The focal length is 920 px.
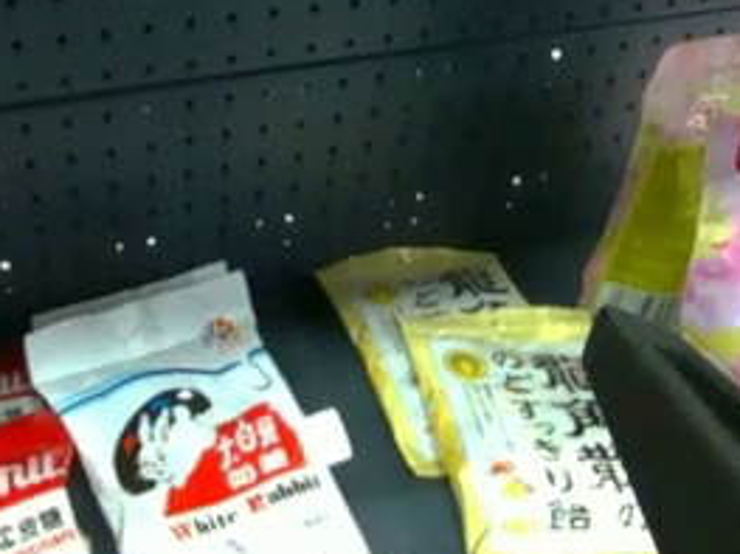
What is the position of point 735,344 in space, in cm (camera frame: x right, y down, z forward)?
(19.4, 4.0, 55.8)

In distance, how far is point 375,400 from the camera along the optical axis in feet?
1.938

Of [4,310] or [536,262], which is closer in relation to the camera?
[4,310]

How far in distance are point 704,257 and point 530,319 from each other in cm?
13.2

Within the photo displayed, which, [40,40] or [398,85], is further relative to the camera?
[398,85]

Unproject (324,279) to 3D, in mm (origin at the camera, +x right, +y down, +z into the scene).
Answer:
(-33, 3, 664)

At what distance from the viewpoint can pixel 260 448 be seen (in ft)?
1.632

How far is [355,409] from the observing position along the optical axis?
1.908 feet

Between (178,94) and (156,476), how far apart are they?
22.7 centimetres

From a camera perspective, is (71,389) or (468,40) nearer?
(71,389)

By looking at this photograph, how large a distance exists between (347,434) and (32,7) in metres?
0.303

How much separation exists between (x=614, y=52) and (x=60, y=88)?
1.206ft

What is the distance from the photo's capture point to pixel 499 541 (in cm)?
50.8

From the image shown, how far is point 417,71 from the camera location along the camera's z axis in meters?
0.615

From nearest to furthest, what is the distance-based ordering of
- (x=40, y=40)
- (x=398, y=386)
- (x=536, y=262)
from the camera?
(x=40, y=40) → (x=398, y=386) → (x=536, y=262)

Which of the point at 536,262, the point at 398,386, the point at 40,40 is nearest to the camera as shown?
the point at 40,40

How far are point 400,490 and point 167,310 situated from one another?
0.567ft

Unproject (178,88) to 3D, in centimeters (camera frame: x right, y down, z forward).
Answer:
(-11.3, -11.0, 54.7)

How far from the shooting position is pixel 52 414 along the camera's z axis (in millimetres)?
495

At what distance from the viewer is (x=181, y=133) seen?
1.853 ft

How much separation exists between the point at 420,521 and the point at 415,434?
5.9 centimetres

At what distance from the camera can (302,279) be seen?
0.667 meters

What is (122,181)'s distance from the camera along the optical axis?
56.5cm
